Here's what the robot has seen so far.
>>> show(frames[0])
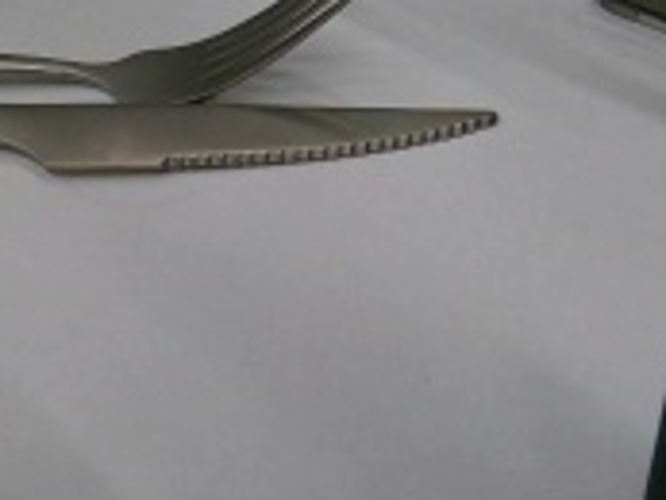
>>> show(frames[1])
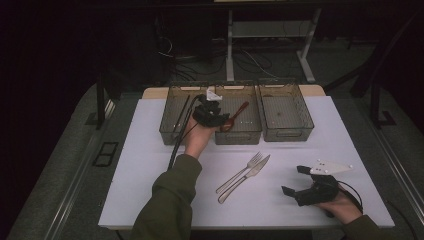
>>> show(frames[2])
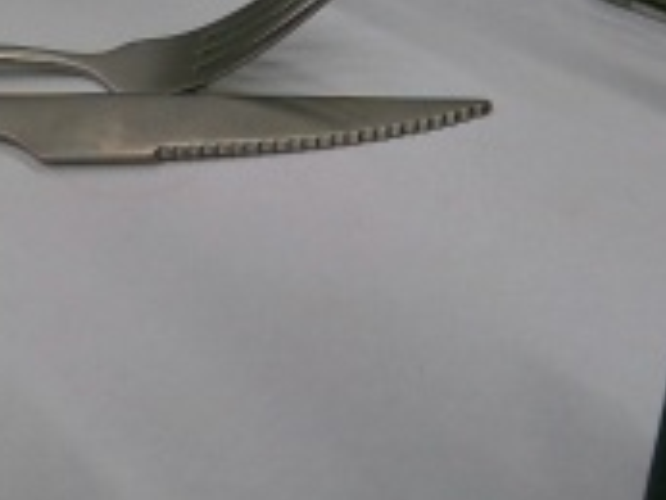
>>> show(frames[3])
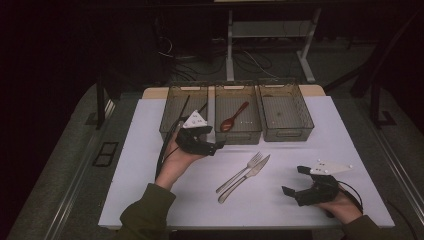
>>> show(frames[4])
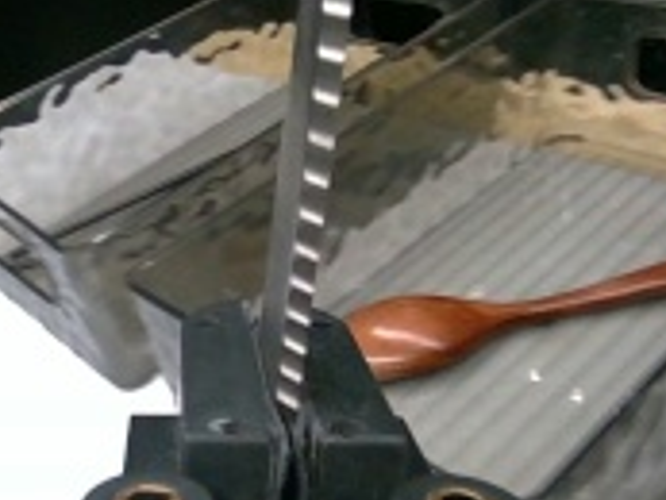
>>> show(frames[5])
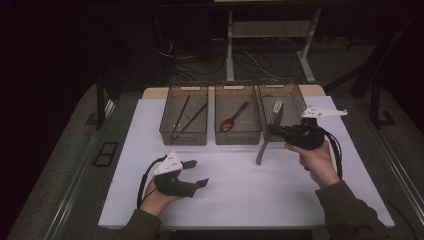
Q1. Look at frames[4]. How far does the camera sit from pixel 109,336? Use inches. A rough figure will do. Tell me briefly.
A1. In camera coordinates, pixel 109,336 has a depth of 13 inches.

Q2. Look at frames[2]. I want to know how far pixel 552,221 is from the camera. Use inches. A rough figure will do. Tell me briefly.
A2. The distance from the camera to pixel 552,221 is 7 inches.

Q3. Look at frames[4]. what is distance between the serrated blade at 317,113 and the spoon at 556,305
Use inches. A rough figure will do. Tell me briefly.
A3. The distance from the serrated blade at 317,113 to the spoon at 556,305 is 11 inches.

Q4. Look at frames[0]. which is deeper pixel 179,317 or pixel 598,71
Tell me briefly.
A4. Between pixel 598,71 and pixel 179,317, the one that lies farther from the camera is pixel 598,71.

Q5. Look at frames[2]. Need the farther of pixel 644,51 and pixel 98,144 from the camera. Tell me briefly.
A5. Given pixel 644,51 and pixel 98,144, the farther one from the lens is pixel 644,51.

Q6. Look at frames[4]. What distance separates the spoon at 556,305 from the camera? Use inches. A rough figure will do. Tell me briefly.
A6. The range from the camera to the spoon at 556,305 is 13 inches.

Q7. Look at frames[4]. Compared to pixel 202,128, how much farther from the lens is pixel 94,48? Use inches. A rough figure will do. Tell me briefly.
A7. The camera's distance to pixel 94,48 is greater than its distance to pixel 202,128 by 28 inches.

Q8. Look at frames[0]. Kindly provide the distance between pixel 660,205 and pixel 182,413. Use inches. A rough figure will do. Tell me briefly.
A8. Straight-line distance, pixel 660,205 to pixel 182,413: 4 inches.

